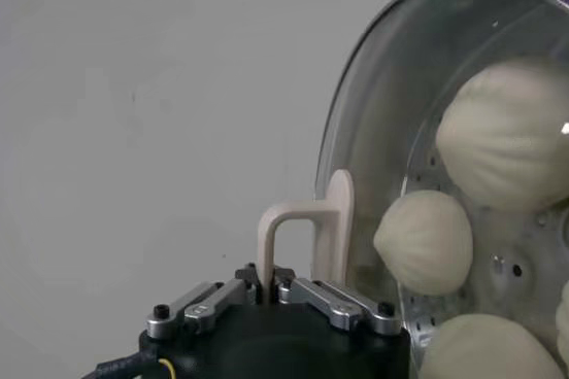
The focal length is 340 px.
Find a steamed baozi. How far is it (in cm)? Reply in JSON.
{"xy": [422, 242], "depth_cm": 22.8}
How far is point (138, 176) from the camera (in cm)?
49.5
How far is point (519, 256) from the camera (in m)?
0.189
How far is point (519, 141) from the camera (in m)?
0.154
